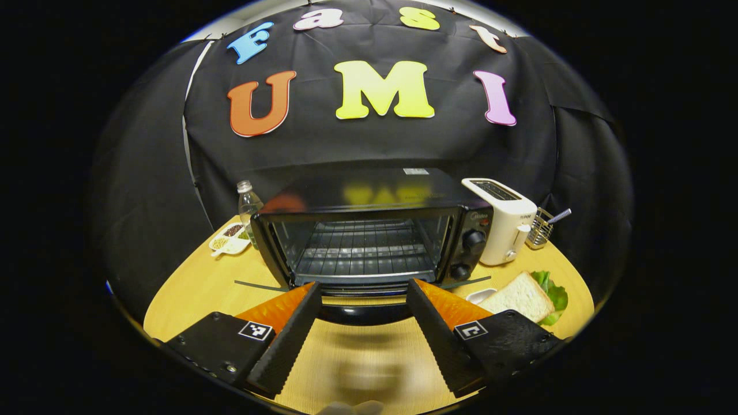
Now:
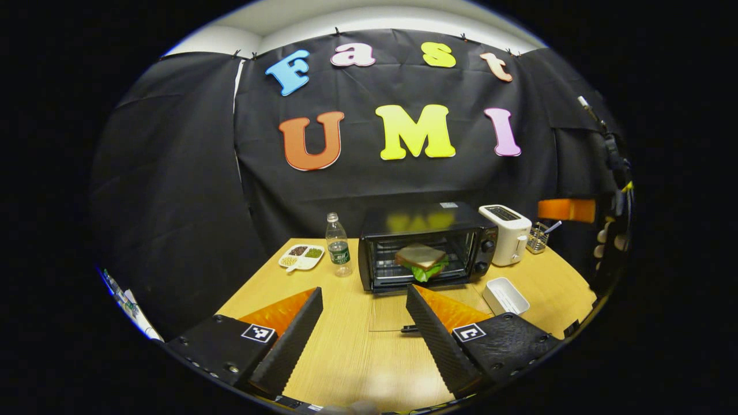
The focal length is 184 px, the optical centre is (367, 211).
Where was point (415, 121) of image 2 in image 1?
[383, 76]
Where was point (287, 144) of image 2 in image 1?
[234, 110]
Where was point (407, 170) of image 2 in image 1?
[370, 133]
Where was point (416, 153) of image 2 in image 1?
[382, 111]
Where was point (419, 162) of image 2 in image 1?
[386, 123]
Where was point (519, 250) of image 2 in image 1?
[516, 244]
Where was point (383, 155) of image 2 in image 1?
[339, 114]
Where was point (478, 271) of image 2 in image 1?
[456, 277]
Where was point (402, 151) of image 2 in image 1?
[364, 109]
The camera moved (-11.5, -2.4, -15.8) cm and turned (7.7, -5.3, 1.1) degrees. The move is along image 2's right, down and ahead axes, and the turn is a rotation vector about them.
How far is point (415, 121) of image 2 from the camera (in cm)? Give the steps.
Match in image 1: (383, 76)
Lens distortion: too large to triangulate
Depth ≈ 68.7 cm
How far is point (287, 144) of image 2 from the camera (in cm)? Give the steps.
Match in image 1: (234, 110)
Lens distortion: too large to triangulate
Depth ≈ 72.0 cm
